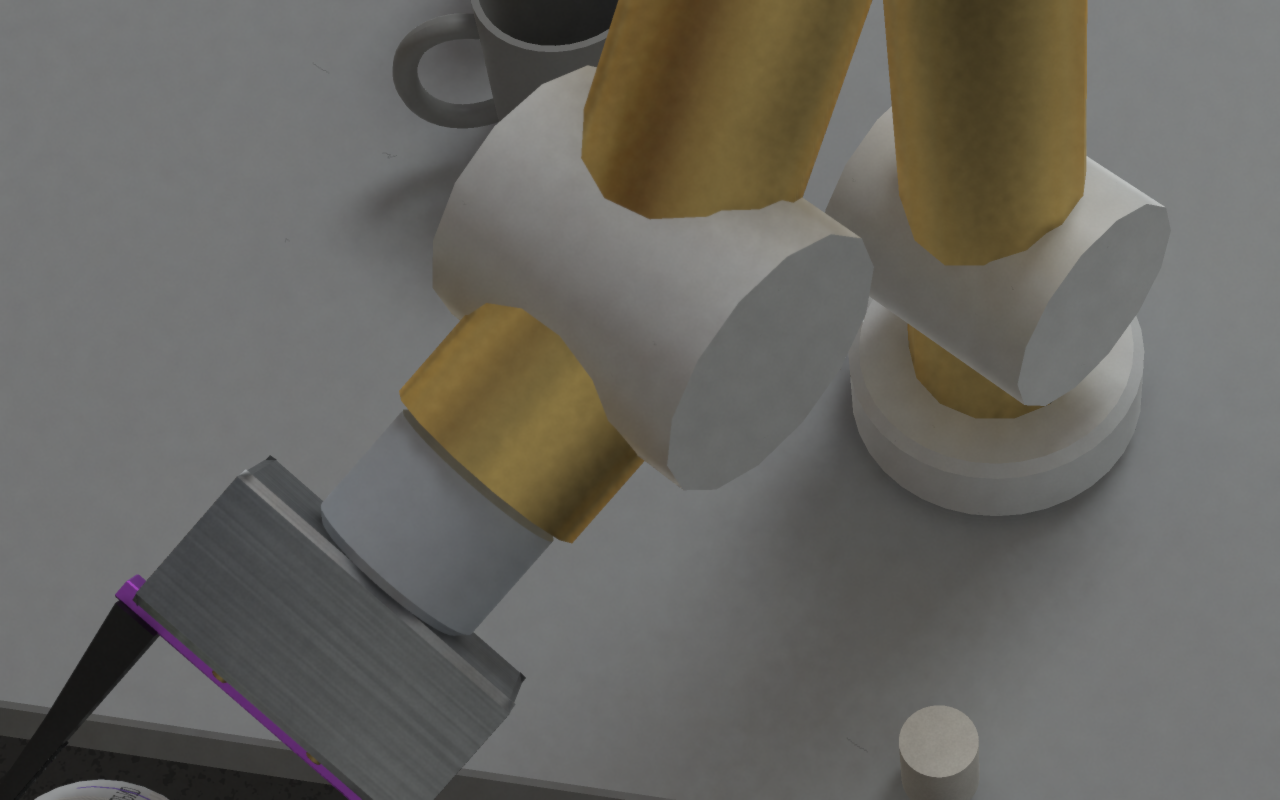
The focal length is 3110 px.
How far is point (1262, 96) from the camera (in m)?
1.24
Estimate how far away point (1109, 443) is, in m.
1.14
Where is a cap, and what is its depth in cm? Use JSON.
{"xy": [939, 755], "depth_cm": 107.1}
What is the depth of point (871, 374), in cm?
114.9
